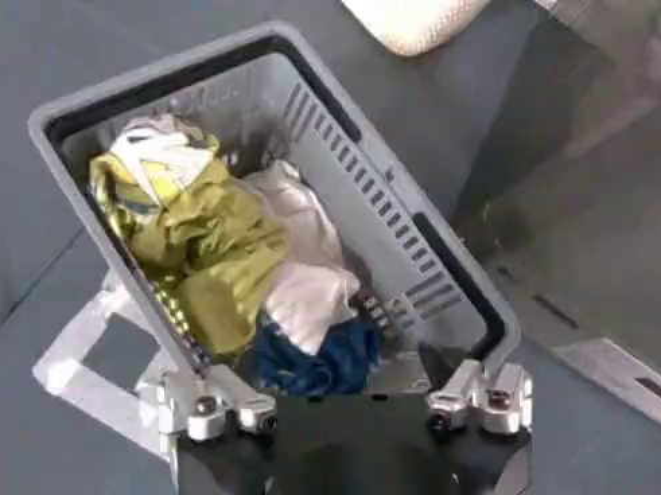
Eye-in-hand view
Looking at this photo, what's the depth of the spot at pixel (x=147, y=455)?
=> 521 millimetres or so.
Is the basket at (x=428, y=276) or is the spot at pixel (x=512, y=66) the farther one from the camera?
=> The spot at pixel (x=512, y=66) sits farther back.
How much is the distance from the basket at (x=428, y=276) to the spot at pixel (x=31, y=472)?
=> 496 millimetres or so.
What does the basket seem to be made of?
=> It seems to be made of plastic.
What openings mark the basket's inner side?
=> rows of small slots
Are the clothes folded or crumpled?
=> crumpled
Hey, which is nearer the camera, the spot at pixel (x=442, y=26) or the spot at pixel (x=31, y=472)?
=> The spot at pixel (x=31, y=472), it seems.
